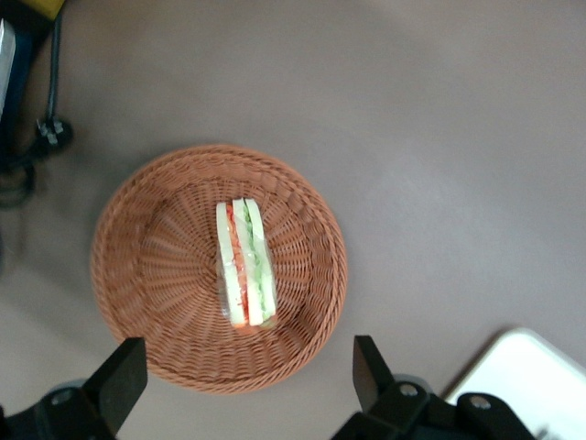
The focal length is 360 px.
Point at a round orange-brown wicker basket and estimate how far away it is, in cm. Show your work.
Pixel: (156, 313)
Edges: (126, 180), (314, 355)
Size in the image = √((314 - 126)² + (355 - 180)²) = 257 px
True size ≈ 29.2 cm
Distance from the camera = focal length × true size / size in the image = 360 × 29.2 / 257 = 40.9 cm
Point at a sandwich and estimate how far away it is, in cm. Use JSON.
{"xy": [246, 266], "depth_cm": 36.3}
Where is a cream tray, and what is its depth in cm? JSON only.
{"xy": [526, 376], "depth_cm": 47.9}
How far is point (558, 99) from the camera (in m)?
0.43
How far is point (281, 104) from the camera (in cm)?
43.3
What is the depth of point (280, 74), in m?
0.43
